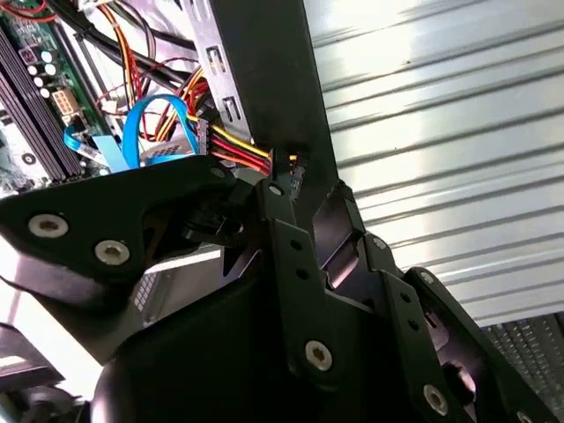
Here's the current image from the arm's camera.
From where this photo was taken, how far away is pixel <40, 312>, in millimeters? 64 millimeters
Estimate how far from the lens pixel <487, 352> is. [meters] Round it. 0.09 meters
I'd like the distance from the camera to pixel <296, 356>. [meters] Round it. 0.06 meters
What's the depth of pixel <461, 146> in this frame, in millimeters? 358 millimeters
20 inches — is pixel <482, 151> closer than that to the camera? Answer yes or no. yes
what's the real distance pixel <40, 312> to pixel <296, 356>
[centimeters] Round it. 5 centimeters
